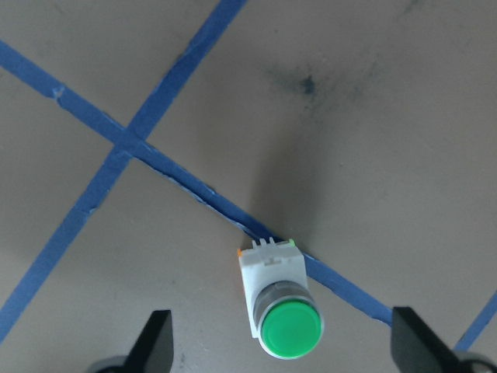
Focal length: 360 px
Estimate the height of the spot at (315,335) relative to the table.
6.2 cm
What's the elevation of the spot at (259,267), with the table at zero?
3.4 cm
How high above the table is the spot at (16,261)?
0.0 cm
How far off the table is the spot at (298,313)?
6.2 cm
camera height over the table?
19.0 cm
